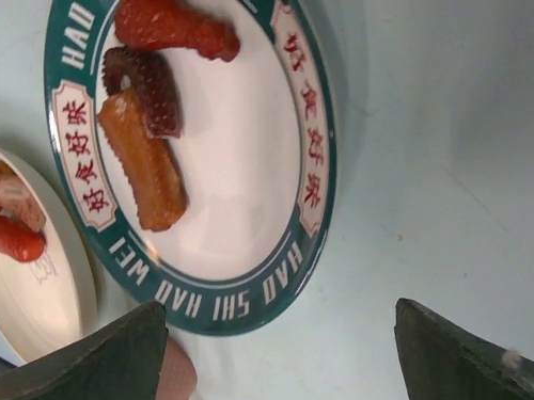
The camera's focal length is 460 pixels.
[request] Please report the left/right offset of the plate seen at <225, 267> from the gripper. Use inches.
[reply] left by 1.2 in
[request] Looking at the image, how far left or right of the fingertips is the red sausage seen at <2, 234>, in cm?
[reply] left by 21.9 cm
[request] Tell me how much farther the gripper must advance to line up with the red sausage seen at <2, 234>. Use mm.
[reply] 159 mm
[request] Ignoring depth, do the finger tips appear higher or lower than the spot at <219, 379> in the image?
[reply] higher
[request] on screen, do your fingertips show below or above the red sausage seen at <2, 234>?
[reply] below
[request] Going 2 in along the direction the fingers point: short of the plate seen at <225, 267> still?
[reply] yes
